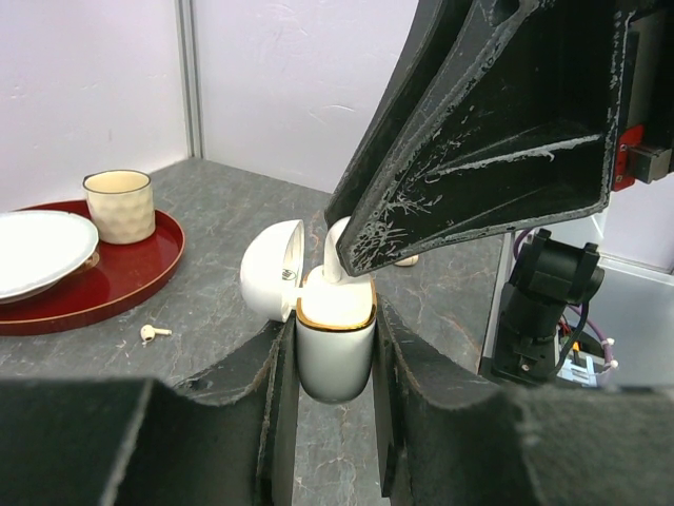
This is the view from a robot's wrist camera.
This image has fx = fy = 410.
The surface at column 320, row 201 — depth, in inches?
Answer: 32.1 in
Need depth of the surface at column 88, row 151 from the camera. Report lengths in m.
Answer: 0.746 m
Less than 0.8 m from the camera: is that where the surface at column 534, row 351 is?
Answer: yes
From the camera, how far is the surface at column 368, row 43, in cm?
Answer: 74.0 cm
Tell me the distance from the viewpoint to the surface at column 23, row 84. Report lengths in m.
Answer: 0.617 m
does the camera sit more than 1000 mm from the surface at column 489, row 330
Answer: no
